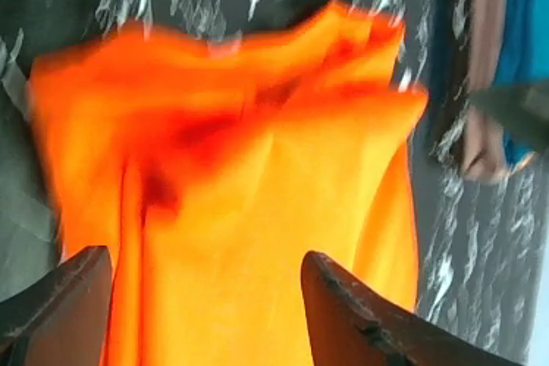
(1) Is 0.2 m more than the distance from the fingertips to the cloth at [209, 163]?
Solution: yes
